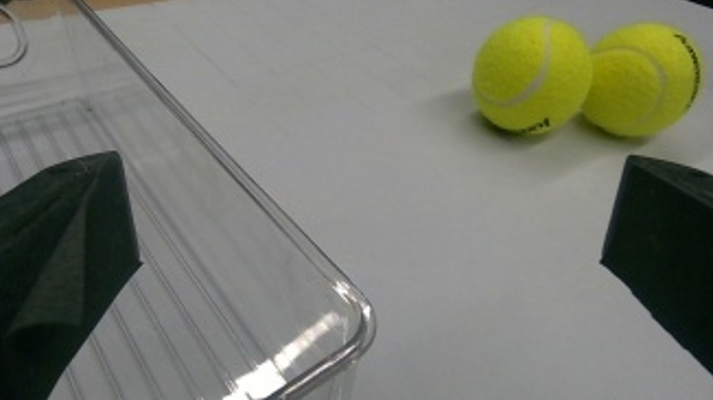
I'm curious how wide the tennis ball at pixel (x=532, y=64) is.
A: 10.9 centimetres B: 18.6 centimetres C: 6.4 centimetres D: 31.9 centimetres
C
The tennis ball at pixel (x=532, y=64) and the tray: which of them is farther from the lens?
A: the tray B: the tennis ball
B
